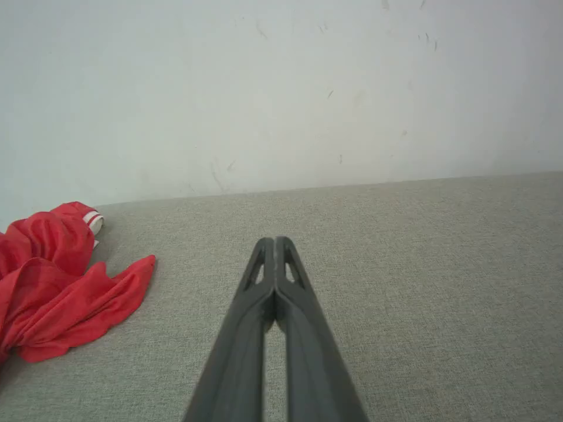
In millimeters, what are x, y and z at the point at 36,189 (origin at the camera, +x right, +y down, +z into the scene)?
(-515, -45, 599)

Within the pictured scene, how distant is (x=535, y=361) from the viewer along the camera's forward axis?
213mm

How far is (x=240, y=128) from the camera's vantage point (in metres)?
0.547

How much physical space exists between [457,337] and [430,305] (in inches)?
1.30

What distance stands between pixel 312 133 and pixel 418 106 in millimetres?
204

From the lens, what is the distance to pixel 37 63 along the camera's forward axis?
1.523ft

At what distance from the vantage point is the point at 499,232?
33.8cm

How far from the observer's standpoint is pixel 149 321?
0.263 meters

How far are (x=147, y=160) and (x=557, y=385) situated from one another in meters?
0.642

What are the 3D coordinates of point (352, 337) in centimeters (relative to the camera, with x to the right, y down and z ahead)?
(5.7, 10.3, 23.6)

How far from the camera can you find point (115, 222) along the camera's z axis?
1.383 feet

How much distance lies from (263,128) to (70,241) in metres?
0.362

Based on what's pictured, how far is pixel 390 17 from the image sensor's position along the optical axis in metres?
0.451

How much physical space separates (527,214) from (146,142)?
24.67 inches

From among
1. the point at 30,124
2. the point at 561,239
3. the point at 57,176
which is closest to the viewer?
the point at 561,239

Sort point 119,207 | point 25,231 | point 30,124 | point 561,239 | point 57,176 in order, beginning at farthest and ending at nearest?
point 57,176 → point 30,124 → point 119,207 → point 561,239 → point 25,231

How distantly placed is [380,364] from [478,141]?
0.556 m

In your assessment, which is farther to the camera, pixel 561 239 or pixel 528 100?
pixel 528 100

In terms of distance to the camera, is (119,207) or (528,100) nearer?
(119,207)

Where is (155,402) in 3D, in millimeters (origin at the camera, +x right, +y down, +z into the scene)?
(-91, 139, 209)

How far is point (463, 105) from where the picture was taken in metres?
0.538

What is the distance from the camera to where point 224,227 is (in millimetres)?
379

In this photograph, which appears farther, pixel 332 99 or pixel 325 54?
pixel 332 99
